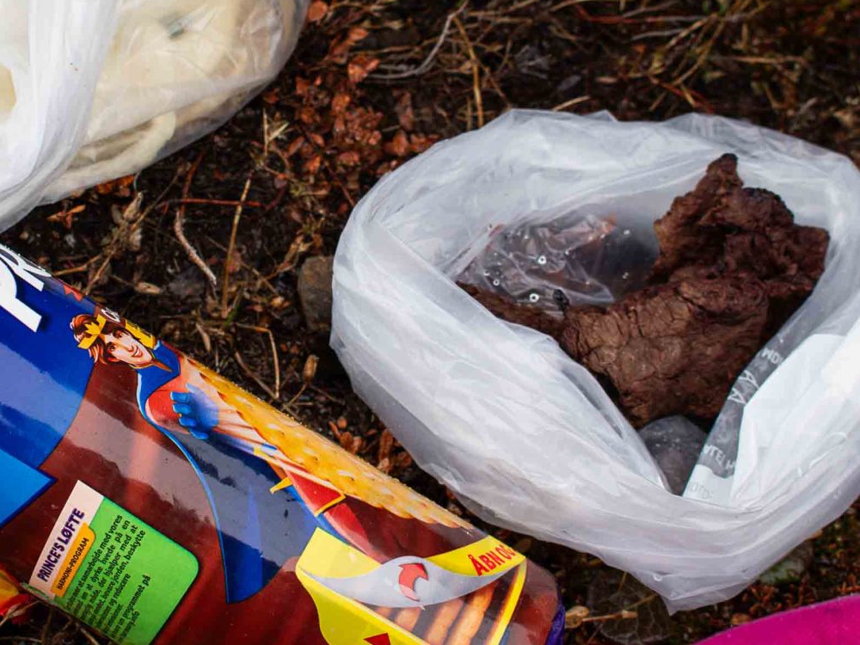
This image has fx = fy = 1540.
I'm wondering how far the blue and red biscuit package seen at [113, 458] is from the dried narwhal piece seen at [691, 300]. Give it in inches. Approx. 6.4 inches.
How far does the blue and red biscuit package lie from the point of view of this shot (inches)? Approx. 13.8 inches.
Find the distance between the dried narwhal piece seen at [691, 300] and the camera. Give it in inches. Approx. 16.2 inches.
